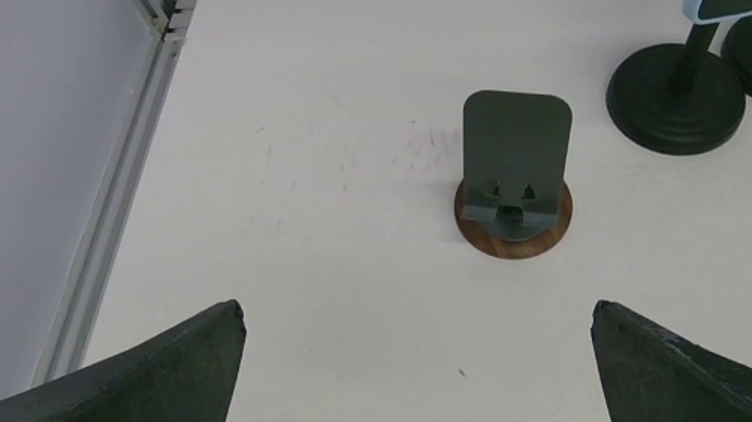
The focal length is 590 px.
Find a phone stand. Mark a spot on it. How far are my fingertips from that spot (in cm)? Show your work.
Where the fingertips would meet: at (417, 315), depth ≈ 14.9 cm
Phone stand: at (675, 95), depth ≈ 48.9 cm
Ahead = object depth - fingertip depth = 48.9 - 14.9 = 34.0 cm
Right of the fingertips ≈ 21.2 cm
Down from the fingertips ≈ -14.5 cm
Distance = √(ahead² + right² + down²) = √(34.0² + 21.2² + (-14.5)²) = 42.6 cm
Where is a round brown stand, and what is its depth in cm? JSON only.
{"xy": [488, 244], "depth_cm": 45.8}
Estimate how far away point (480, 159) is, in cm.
39.6
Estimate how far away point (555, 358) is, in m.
0.417
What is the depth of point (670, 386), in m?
0.103
